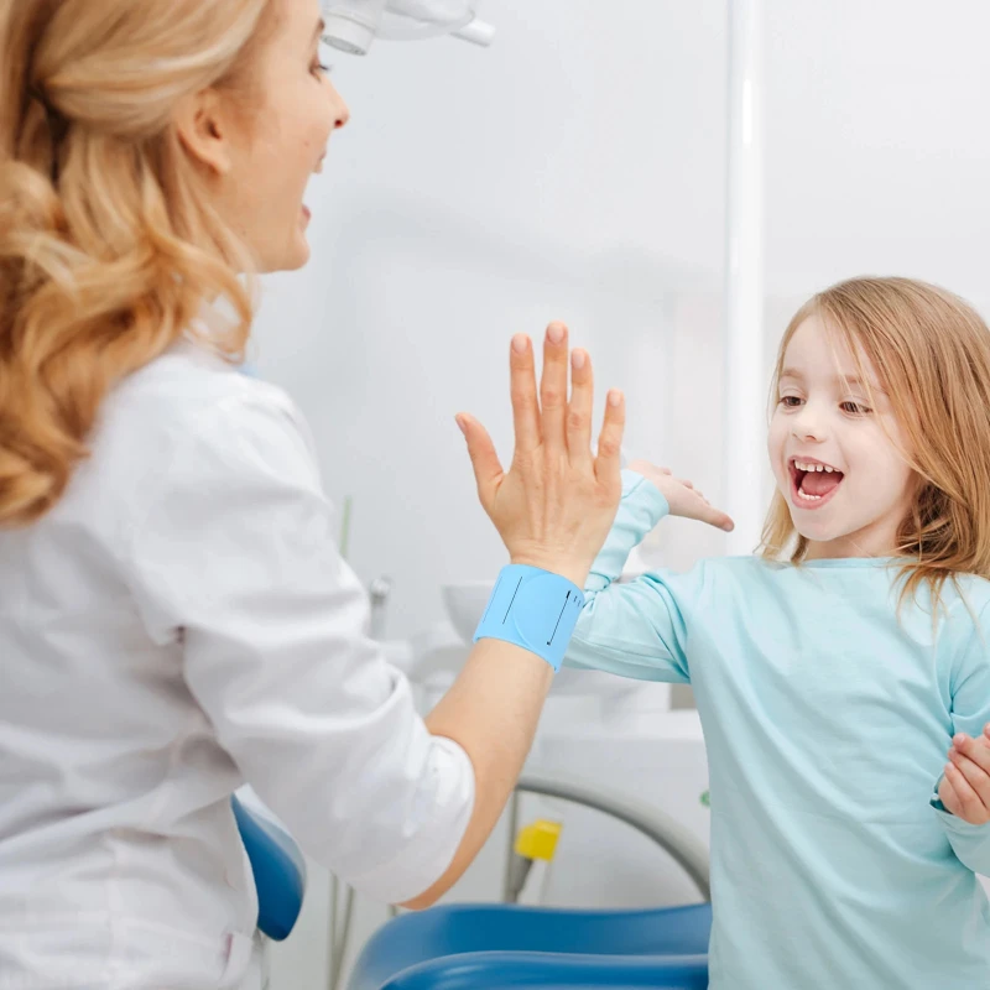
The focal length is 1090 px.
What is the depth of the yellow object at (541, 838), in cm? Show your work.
Endpoints: (516, 839), (559, 839)
Physical span ≈ 6.2 cm
Span in the image = 559 - 516 = 43 px
Depth = focal length · physical span / span in the image = 1090 · 6.2 / 43 = 157.2 cm
